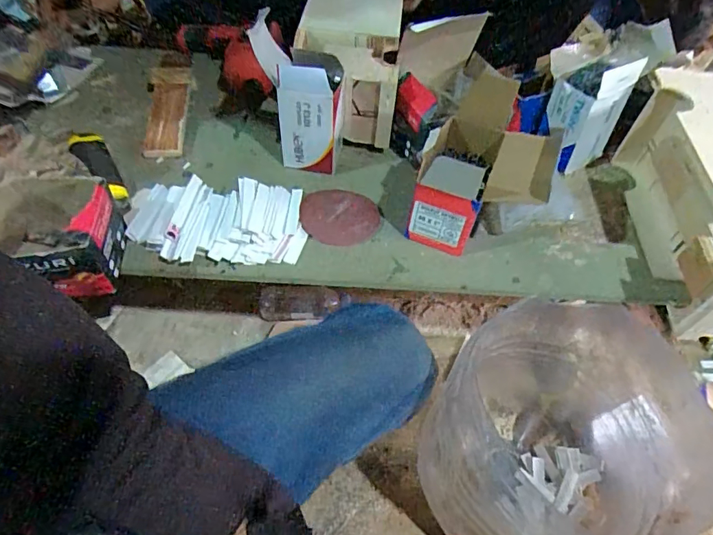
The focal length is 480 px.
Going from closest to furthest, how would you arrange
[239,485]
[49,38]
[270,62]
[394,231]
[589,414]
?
[239,485] < [270,62] < [394,231] < [589,414] < [49,38]

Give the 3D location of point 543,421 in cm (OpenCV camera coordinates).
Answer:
(26.8, 22.0, 68.0)

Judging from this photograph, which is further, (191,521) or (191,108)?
(191,108)

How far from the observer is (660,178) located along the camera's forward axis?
626mm

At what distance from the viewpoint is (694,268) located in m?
0.491

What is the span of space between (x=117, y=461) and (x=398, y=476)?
397 mm

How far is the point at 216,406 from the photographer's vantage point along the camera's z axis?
450 mm

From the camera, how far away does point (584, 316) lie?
1.713 feet

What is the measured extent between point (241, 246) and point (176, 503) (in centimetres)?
27.0

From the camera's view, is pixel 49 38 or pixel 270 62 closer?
pixel 270 62

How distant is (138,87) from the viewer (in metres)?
0.719

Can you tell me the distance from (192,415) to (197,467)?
7.0 centimetres

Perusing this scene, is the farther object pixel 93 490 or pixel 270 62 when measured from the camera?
pixel 270 62

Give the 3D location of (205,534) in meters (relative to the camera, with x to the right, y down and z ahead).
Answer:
(-0.121, 0.213, 0.380)

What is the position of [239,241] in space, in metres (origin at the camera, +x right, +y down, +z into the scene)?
(-0.134, -0.030, 0.546)

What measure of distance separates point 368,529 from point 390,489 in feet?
0.184

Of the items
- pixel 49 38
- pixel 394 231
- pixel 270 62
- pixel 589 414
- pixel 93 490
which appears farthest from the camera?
pixel 49 38

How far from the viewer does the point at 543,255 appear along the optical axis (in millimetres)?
580

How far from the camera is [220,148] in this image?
2.174ft

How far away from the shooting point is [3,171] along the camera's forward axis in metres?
0.627

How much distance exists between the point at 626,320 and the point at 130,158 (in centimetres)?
63.2

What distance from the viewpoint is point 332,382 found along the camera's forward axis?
18.31 inches

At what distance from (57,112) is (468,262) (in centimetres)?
62.8
